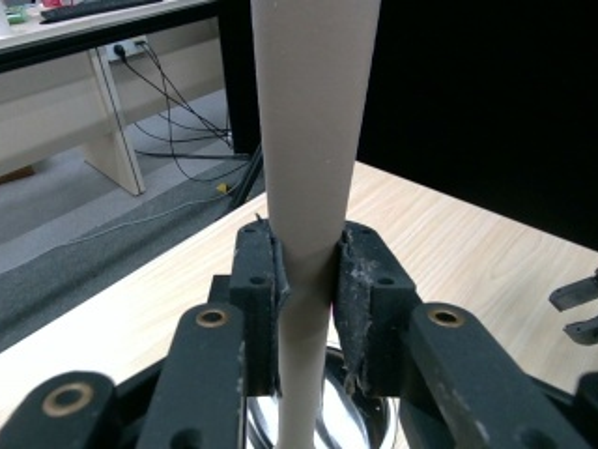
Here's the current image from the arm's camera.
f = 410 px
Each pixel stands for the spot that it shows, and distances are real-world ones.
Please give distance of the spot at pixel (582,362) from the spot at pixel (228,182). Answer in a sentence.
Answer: From the spot at pixel (582,362) to the spot at pixel (228,182) it is 1.68 m.
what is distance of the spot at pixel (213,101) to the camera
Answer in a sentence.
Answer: The photo places the spot at pixel (213,101) at a depth of 2.57 m.
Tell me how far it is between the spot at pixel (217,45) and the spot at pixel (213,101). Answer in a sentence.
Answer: The actual distance between the spot at pixel (217,45) and the spot at pixel (213,101) is close to 0.72 m.
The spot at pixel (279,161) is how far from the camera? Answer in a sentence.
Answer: The spot at pixel (279,161) is at a depth of 0.08 m.
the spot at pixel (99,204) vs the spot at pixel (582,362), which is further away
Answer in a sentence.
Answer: Of the spot at pixel (99,204) and the spot at pixel (582,362), the one with the larger depth is the spot at pixel (99,204).
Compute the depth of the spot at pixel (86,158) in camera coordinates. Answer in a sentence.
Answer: In this image, the depth of the spot at pixel (86,158) is roughly 2.09 m.
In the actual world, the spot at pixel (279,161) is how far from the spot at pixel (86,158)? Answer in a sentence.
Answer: From the spot at pixel (279,161) to the spot at pixel (86,158) it is 2.33 m.
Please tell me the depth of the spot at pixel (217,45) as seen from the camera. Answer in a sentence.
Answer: The camera sees the spot at pixel (217,45) at a depth of 1.87 m.
